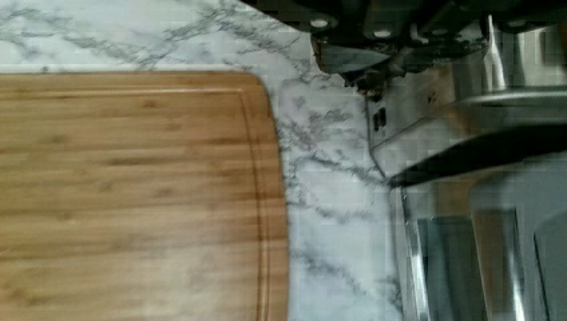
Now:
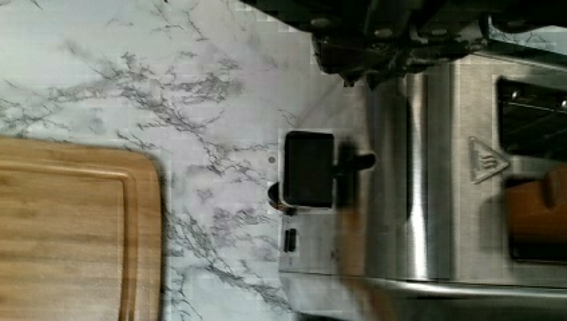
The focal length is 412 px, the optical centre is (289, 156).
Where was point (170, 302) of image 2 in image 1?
[288, 186]
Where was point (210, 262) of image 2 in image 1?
[313, 154]
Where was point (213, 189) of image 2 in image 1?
[305, 96]
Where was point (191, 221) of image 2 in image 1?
[293, 123]
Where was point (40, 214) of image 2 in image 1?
[184, 126]
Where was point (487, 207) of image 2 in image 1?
[547, 34]
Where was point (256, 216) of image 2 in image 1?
[342, 114]
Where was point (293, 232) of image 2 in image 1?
[382, 110]
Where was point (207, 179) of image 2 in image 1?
[299, 89]
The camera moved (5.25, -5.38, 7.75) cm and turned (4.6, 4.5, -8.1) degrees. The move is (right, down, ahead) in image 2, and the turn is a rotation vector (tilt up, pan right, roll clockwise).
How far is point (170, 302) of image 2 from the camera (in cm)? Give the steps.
In image 1: (288, 186)
Lens distortion: small
Corrected for the turn = (288, 186) rotated by (-4.6, -4.5, 8.1) degrees = (249, 217)
Parallax in y = 217 - 302 = -85 px
Pixels from centre = 217 - 156 = 61 px
Depth = (focal length * move down - pixels from centre * move ahead) / parallax = (412 * (-5.38) - 61 * 7.75) / (-85) = (-2216.56 - 472.75) / (-85) = -2689.31 / (-85) = 31.6 cm
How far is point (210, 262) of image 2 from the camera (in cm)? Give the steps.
In image 1: (313, 154)
Lens distortion: small
Corrected for the turn = (313, 154) rotated by (-4.6, -4.5, 8.1) degrees = (278, 188)
Parallax in y = 188 - 262 = -74 px
Pixels from centre = 188 - 156 = 32 px
Depth = (focal length * move down - pixels from centre * move ahead) / parallax = (412 * (-5.38) - 32 * 7.75) / (-74) = (-2216.56 - 248) / (-74) = -2464.56 / (-74) = 33.3 cm
